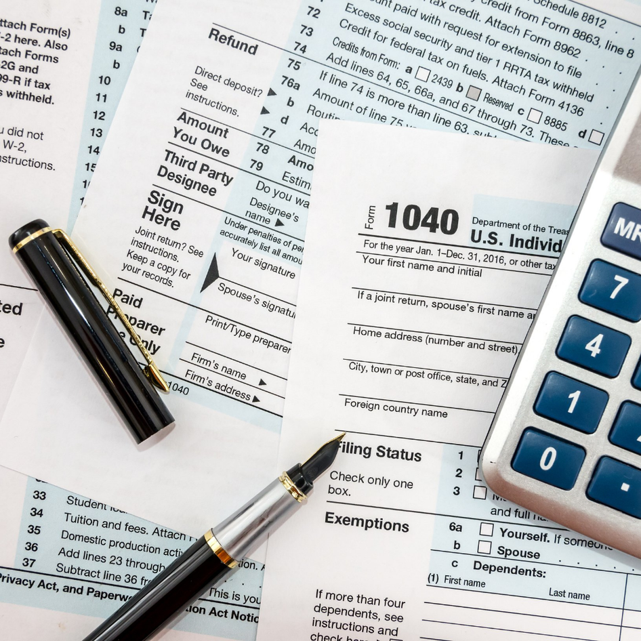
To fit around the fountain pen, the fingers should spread 10 mm.
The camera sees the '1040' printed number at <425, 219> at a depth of 209 mm.
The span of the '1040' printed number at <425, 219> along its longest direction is 19 mm.
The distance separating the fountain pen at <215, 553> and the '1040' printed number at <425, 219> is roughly 97 mm.
